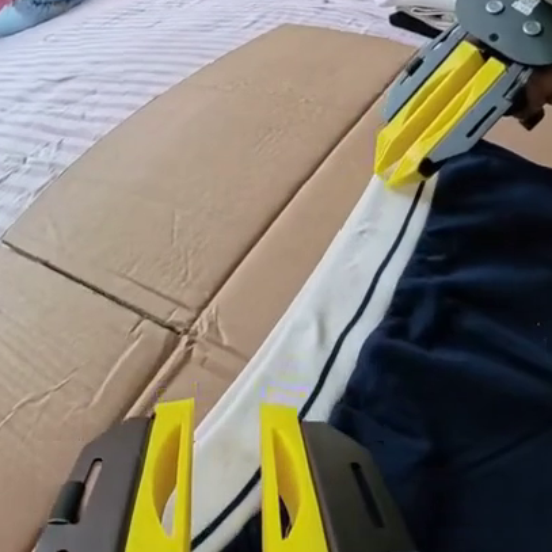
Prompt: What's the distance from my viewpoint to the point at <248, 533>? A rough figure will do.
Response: 22 cm

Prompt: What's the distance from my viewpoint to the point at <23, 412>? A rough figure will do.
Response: 30 cm

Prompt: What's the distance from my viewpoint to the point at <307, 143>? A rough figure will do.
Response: 54 cm

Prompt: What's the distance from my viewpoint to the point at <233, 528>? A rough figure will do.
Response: 22 cm

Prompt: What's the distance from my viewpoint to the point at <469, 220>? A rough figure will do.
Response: 41 cm

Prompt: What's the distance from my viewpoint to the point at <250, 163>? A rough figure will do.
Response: 52 cm

